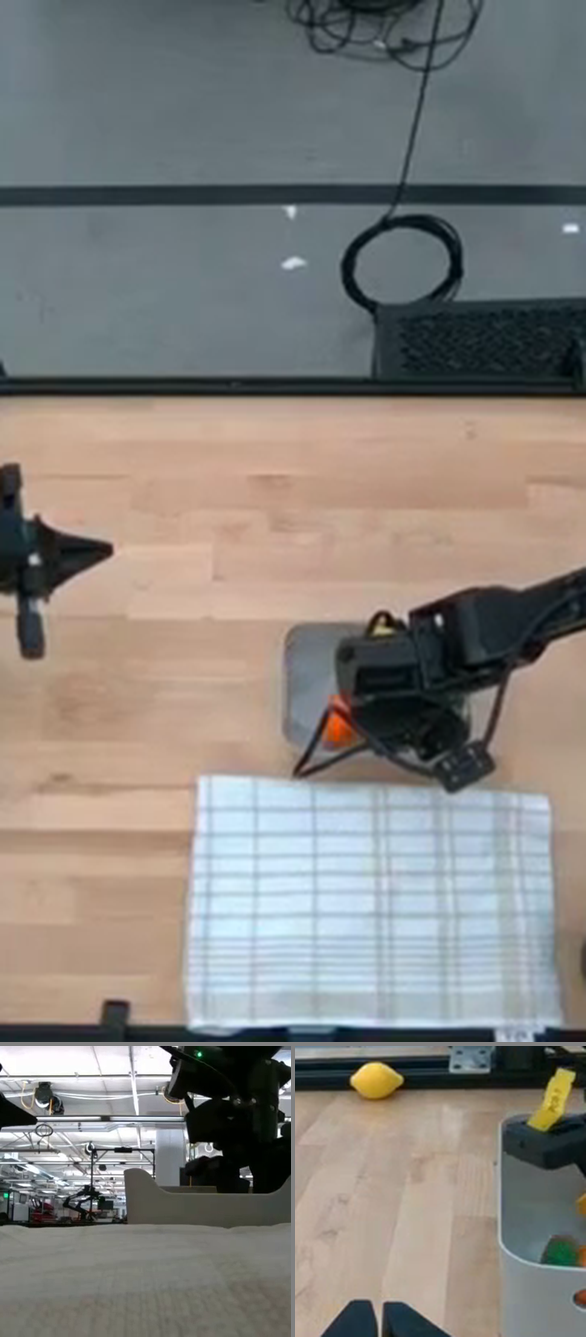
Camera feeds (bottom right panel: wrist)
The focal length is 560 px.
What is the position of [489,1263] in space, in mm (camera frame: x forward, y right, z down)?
(442, 36, 55)

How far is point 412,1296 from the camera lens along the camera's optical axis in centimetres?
40.9

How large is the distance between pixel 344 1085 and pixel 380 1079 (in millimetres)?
69

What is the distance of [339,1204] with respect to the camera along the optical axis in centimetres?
51.3

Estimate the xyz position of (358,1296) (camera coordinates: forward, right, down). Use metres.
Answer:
(0.408, -0.061, 0.077)

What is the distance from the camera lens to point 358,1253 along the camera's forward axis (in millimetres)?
451

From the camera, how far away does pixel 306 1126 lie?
2.168ft

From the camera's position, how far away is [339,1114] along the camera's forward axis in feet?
2.256

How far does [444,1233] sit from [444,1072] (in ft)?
1.085

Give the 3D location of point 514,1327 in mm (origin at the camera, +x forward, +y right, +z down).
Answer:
(352, 43, 83)

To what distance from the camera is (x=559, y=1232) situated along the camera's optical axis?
473 millimetres

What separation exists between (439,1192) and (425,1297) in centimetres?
14.4

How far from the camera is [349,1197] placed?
0.525m

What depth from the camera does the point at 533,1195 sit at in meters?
0.498

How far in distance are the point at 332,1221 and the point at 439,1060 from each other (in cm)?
37.1

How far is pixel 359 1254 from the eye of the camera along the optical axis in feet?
1.473

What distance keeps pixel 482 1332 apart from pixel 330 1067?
519 millimetres

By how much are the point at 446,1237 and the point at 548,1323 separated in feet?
0.495
